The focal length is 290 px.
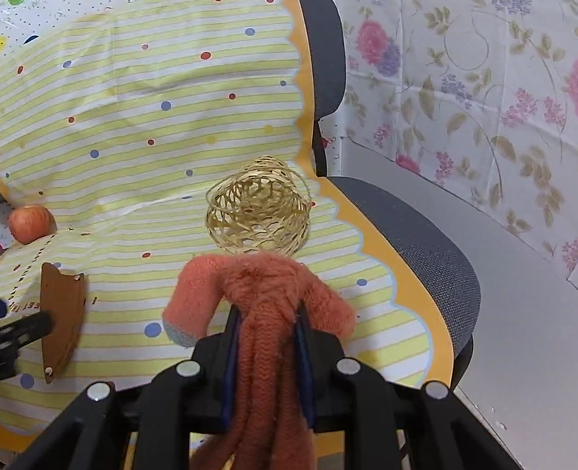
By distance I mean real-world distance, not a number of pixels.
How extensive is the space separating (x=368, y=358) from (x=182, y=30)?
47.7 centimetres

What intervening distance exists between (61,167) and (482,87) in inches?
27.31

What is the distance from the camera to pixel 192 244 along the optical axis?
31.1 centimetres

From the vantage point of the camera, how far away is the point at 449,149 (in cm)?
47.5

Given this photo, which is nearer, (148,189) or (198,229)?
(198,229)

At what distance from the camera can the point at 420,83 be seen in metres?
0.47

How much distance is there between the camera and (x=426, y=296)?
8.69 inches

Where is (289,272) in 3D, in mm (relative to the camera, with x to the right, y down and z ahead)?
(0, 15, 117)

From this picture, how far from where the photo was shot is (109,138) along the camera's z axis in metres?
0.36

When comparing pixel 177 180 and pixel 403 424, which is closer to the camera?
pixel 403 424

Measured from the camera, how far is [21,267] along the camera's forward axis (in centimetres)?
28.3

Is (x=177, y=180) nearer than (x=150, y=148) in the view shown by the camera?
No

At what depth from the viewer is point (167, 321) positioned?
0.489 ft

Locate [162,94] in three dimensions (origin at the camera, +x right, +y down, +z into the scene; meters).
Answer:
(-0.182, -0.209, 0.365)

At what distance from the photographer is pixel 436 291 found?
22.6 centimetres

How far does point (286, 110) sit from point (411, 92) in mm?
286

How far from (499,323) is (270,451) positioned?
56.4cm

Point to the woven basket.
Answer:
(258, 220)

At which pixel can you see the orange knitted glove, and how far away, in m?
(265, 302), 0.102 m
